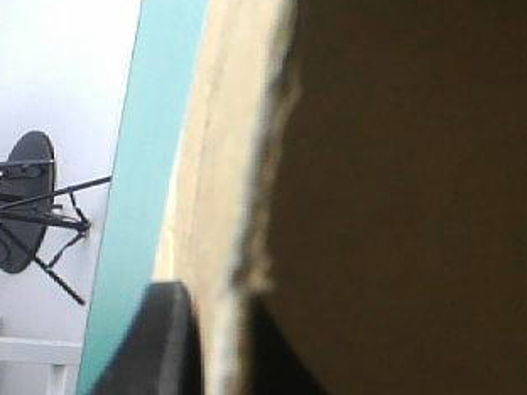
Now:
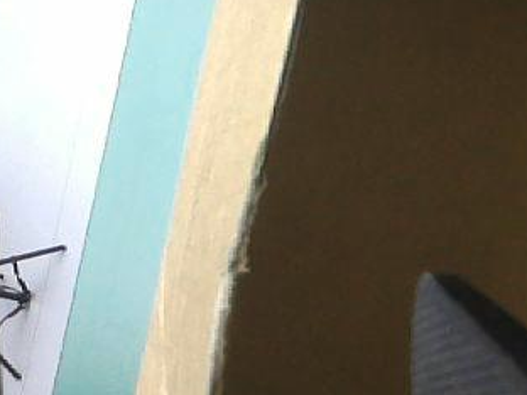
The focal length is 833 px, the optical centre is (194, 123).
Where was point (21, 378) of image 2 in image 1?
[84, 304]
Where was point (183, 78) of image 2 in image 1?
out of view
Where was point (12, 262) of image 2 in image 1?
[69, 192]
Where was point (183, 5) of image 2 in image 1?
out of view
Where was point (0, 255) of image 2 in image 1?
[57, 186]
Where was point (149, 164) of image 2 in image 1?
[162, 84]
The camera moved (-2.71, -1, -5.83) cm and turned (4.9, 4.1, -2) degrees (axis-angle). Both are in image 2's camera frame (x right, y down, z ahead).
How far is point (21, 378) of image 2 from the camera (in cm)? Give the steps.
Same point in image 1: (84, 304)
Lens distortion: small
With the camera's turn undone = (84, 304) rotated by (-4.9, -4.1, 2) degrees = (12, 378)
Shift in x = 12 - 21 = -9 px, too small to triangulate
Depth by eye ~ 301.8 cm
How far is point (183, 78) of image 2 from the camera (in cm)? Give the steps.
Same point in image 1: out of view, so can't triangulate
Depth by eye ~ 59.1 cm
